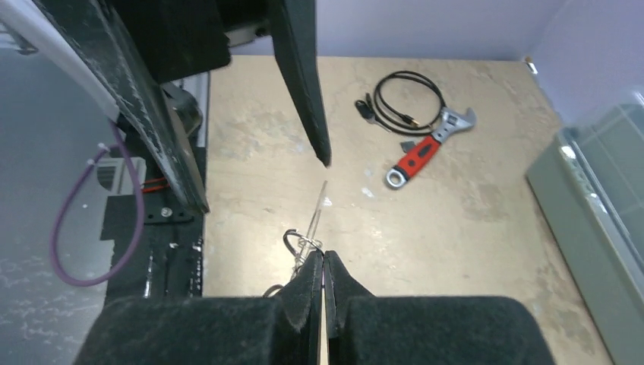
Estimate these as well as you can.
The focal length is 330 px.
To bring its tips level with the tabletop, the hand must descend 12.2 inches.
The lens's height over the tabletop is 17.7 inches.
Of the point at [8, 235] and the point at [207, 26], the point at [8, 235] is lower.
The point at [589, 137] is 5.6 inches above the tabletop.
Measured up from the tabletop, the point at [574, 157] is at 4.6 inches.
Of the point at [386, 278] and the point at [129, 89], the point at [386, 278] is lower.
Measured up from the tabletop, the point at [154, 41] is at 13.6 inches.
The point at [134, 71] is 14.2 inches above the tabletop.
